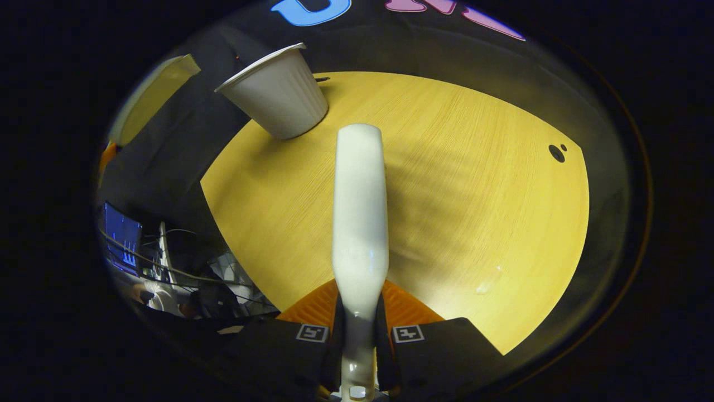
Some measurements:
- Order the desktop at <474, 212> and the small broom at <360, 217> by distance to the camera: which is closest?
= small broom
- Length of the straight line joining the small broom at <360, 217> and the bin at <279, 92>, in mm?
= 219
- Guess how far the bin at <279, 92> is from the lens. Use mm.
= 173
